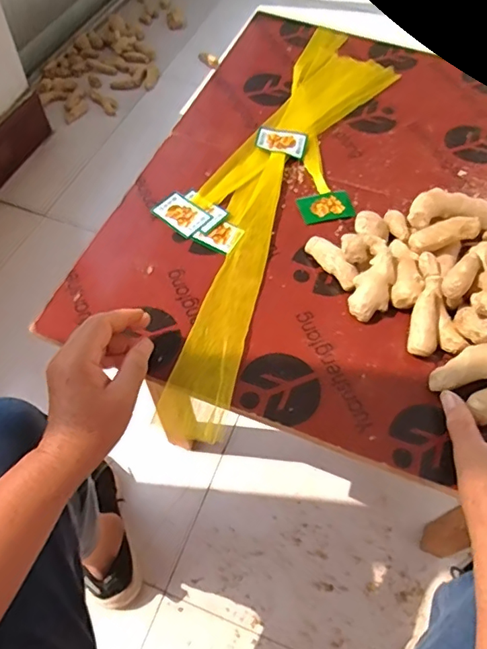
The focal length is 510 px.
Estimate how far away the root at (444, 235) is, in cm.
50.7
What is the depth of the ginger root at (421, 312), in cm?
47.1
